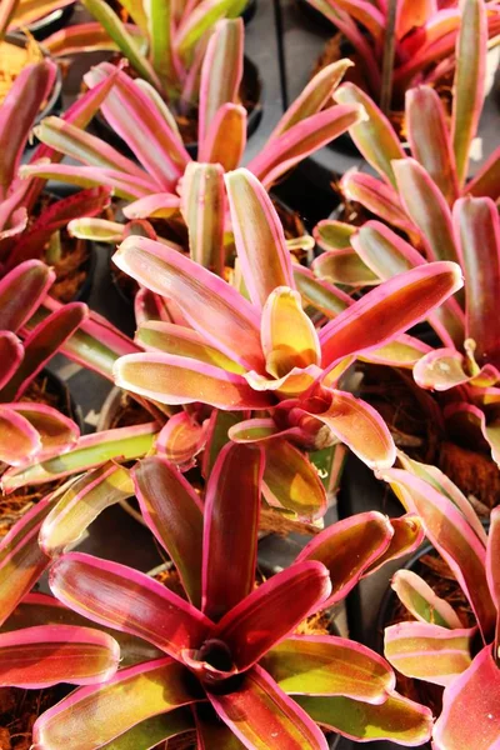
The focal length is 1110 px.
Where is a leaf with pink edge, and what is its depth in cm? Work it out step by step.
Position in the image: (231, 528)
Endpoints: (218, 620), (240, 445)
Apparent size = √((240 − 218)² + (620 − 445)²) = 176 px
Real size ≈ 11.5 cm
Distance from the camera = focal length × real size ÷ apparent size = 1110 × 11.5 ÷ 176 = 72.5 cm
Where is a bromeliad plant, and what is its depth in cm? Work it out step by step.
Position in the image: (225, 624)
Endpoints: (53, 583), (428, 710)
Apparent size = √((428 − 53)² + (710 − 583)²) = 396 px
Real size ≈ 25.0 cm
Distance from the camera = focal length × real size ÷ apparent size = 1110 × 25.0 ÷ 396 = 70.1 cm
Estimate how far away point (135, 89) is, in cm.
93.2
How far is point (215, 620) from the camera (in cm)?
73.8
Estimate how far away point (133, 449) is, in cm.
83.8
